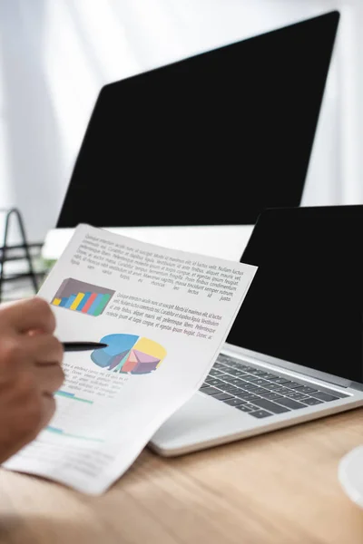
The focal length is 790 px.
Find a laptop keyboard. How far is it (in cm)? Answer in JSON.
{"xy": [261, 388], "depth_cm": 90.7}
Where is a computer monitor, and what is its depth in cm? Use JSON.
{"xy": [206, 133], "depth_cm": 134.2}
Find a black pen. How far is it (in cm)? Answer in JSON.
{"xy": [83, 345], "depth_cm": 84.1}
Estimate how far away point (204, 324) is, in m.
0.879
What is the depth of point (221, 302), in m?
0.884
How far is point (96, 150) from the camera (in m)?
1.582
